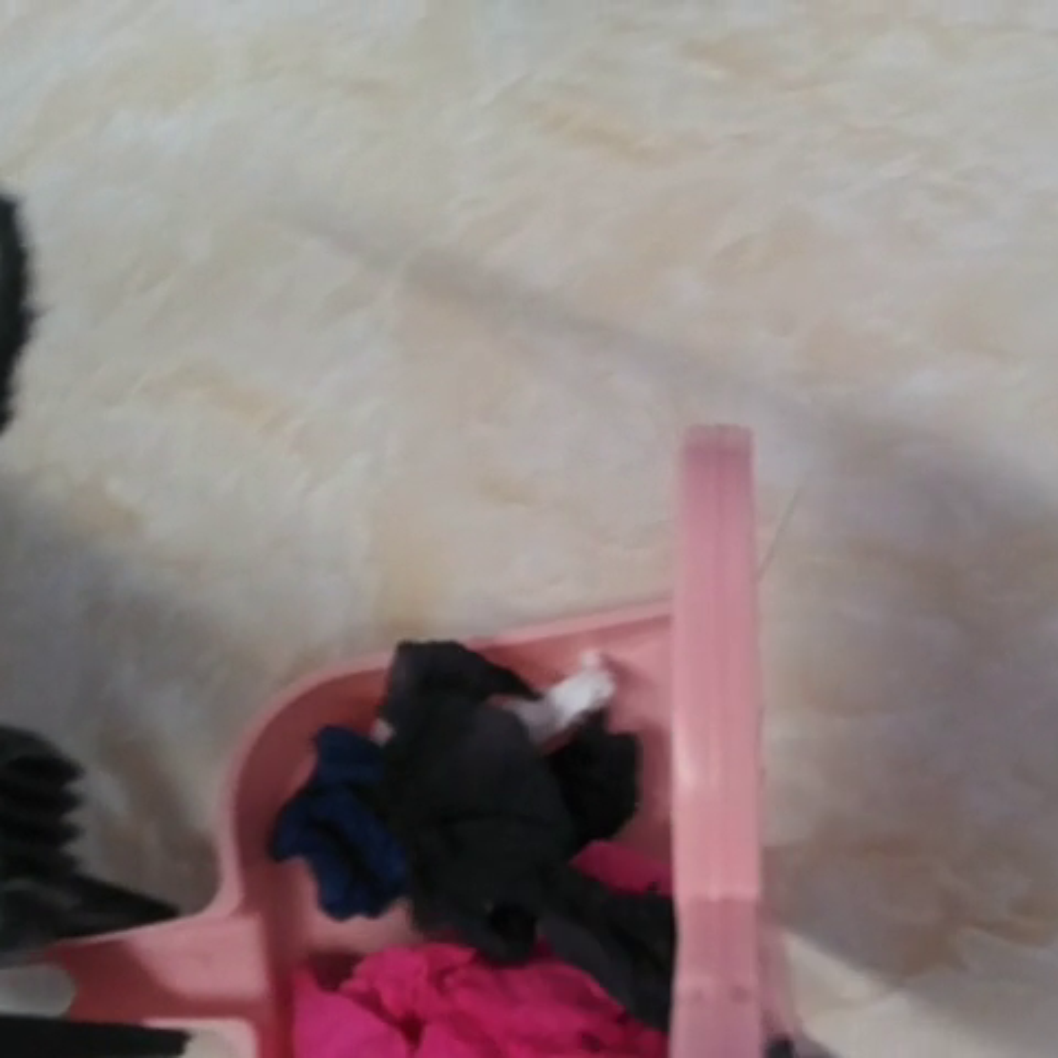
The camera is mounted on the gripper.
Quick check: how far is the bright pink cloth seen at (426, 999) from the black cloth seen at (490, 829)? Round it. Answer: approximately 4 cm
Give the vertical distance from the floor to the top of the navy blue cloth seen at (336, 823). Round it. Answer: approximately 2 cm
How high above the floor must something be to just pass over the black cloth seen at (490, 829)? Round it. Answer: approximately 4 cm
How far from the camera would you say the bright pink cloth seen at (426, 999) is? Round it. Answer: approximately 23 cm
